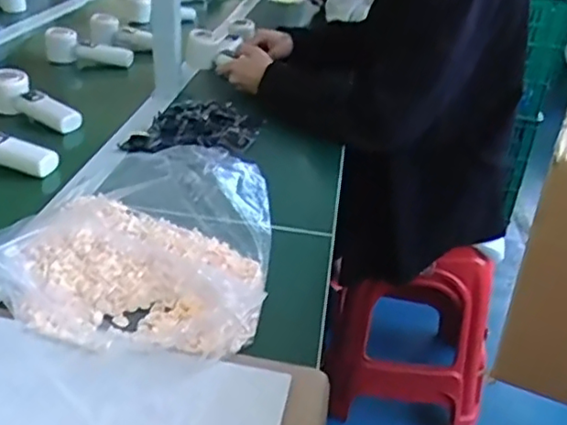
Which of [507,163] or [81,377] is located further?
[507,163]

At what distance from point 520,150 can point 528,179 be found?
11.8cm

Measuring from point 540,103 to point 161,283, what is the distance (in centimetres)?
186.0

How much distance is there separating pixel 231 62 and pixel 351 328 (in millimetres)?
610

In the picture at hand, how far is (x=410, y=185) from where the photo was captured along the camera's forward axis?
109.9 centimetres

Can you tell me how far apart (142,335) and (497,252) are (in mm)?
885

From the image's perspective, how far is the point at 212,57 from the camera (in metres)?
1.092

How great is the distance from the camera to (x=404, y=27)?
3.144ft

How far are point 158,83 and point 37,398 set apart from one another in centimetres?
71.4

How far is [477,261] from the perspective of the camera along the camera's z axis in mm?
1220

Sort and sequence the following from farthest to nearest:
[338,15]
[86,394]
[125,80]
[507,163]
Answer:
[507,163]
[338,15]
[125,80]
[86,394]

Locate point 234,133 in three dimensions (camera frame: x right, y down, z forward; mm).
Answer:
(-73, -119, 925)

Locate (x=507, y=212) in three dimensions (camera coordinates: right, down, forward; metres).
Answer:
(0.788, 0.002, 2.178)

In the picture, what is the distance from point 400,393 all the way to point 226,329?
36.98 inches

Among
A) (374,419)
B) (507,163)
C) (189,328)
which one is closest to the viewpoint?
(189,328)

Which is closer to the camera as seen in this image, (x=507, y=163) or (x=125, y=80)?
(x=125, y=80)

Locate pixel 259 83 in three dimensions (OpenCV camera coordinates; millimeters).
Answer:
(-41, -222, 1065)

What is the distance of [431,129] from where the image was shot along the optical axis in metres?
1.044

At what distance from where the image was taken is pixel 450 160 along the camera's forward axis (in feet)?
3.545

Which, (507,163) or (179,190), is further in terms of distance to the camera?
(507,163)

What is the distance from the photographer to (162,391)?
1.562 ft

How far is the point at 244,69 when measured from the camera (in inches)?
41.69

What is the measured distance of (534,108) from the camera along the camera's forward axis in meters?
2.098
